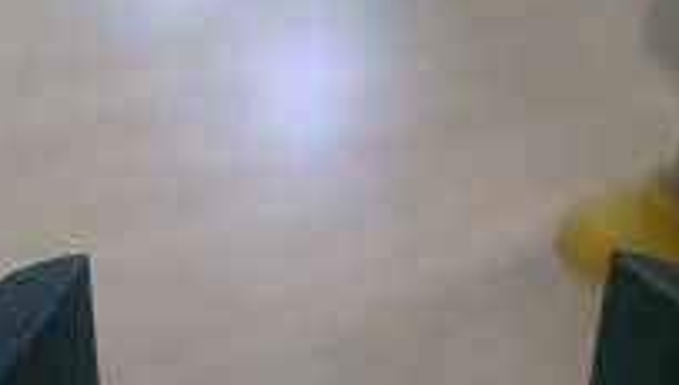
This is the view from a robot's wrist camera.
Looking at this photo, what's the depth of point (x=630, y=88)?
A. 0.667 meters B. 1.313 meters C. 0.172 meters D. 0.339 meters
D. 0.339 meters

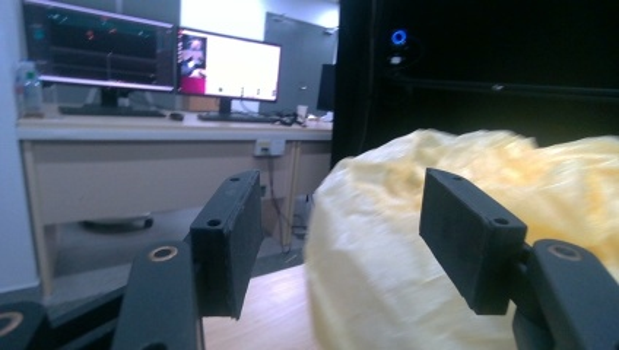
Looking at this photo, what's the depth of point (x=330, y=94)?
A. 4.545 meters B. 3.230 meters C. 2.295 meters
C. 2.295 meters

